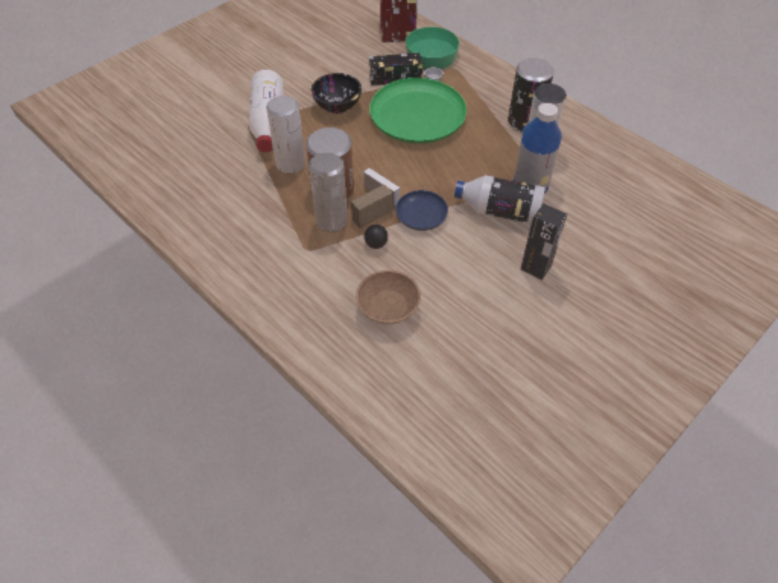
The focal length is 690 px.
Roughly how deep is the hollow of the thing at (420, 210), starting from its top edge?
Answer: 1.4 centimeters
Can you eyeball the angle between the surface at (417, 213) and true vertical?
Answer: 90°
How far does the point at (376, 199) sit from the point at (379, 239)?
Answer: 7.4 centimeters
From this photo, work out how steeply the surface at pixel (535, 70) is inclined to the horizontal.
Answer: 2°
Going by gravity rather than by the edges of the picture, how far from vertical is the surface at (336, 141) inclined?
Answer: 90°
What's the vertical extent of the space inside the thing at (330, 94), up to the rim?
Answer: 4.1 centimeters
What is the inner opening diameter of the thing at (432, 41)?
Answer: 10.7 centimeters
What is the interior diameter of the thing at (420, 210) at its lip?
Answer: 8.4 centimeters
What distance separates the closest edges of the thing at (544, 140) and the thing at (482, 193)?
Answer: 1.7 centimeters
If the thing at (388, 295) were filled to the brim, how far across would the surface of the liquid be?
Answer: 9.0 centimeters
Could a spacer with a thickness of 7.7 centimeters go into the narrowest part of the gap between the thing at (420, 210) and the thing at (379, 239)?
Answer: no
